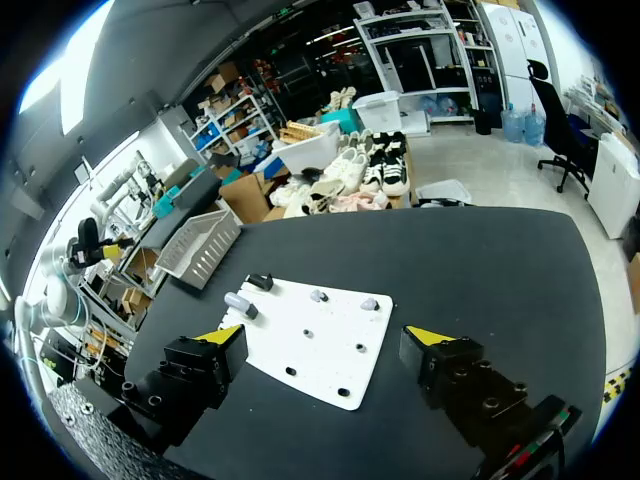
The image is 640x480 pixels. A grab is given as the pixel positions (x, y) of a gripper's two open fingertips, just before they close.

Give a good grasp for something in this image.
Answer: [[320, 282], [320, 315]]

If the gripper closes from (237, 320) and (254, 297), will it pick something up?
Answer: Yes

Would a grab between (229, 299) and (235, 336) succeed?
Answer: No

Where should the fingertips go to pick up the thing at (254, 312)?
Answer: [[238, 319], [250, 297]]

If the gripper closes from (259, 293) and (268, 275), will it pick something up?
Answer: Yes

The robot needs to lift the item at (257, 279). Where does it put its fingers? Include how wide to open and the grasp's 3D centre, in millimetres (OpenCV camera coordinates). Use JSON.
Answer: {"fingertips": [[253, 297], [266, 271]], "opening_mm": 59, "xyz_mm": [-122, 63, 386]}

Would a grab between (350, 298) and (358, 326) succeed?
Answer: No

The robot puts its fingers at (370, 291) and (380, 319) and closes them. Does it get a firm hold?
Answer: Yes

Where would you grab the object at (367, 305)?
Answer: [[366, 296], [373, 317]]

